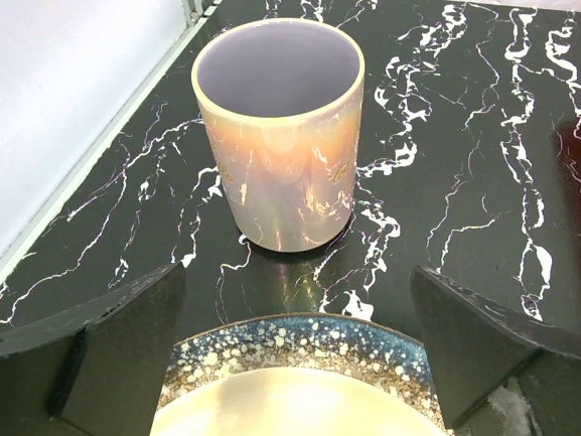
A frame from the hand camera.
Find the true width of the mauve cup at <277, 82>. Looks like 7.7 centimetres.
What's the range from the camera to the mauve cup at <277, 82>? Depth: 23.7 centimetres.
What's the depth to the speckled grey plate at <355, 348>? 21.1 centimetres or so.
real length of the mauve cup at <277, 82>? 13.6 centimetres.
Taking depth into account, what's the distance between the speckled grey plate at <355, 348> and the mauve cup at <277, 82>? About 16.2 centimetres, straight-line.
